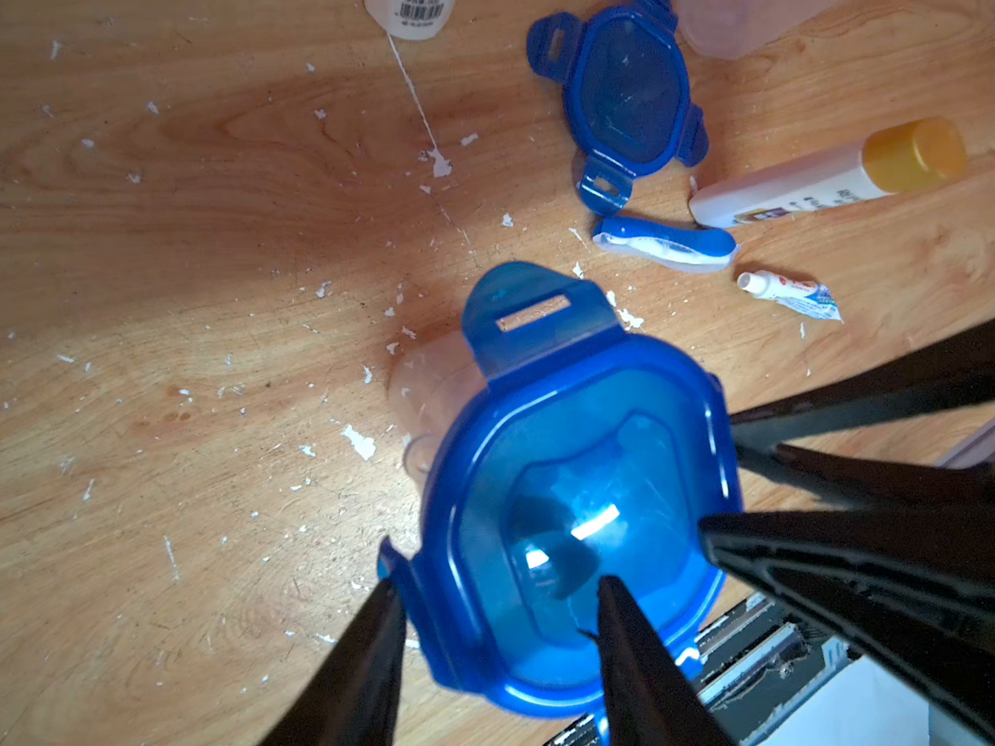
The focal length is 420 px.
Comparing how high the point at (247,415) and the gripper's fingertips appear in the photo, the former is higher.
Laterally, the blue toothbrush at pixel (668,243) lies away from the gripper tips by 10.1 cm to the right.
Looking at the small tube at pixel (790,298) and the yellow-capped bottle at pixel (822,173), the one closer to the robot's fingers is the yellow-capped bottle.
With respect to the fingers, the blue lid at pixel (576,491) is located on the right.
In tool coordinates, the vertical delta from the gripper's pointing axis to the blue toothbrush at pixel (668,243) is 3.3 cm up.
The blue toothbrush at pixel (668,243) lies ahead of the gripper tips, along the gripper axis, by 19.5 cm.
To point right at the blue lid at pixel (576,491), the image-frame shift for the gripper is up.
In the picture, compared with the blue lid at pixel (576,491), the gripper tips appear lower.
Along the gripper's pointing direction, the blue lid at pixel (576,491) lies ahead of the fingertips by 1.1 cm.
